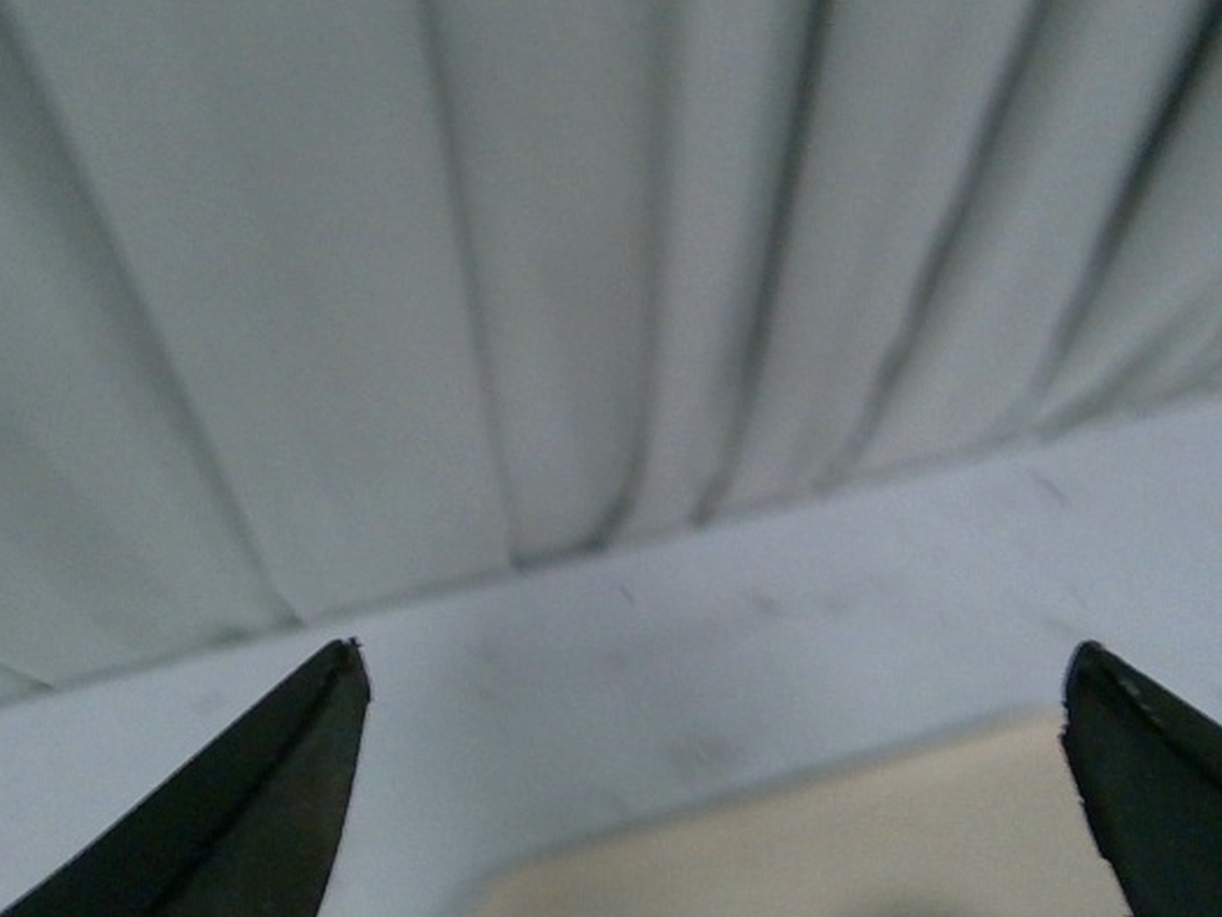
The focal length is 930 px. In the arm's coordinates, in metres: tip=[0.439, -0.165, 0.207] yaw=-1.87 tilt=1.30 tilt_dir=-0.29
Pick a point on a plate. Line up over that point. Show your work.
Plate: pixel (683, 906)
Going straight down, the gripper lands: below the image
Error right in the image ≈ 0.019 m
Error up in the image ≈ 0.061 m
Image right, in the arm's axes = (cos(yaw), sin(yaw)) = (cos(-1.87), sin(-1.87)) = (-0.295, -0.956)
Image up, in the arm's axes = (-sin(yaw), cos(yaw)) = (0.956, -0.295)
Move = error right · image right + error up · image up = 0.019 · (-0.295, -0.956) + 0.061 · (0.956, -0.295) = (0.053, -0.036) m
New position = tip + move = (0.439, -0.165) + (0.053, -0.036) = (0.492, -0.201) m
Distance to move = √(0.053² + (-0.036)²) = 0.064 m
Lined up already (within 0.02 m)? 0.064 ≥ 0.02, so no
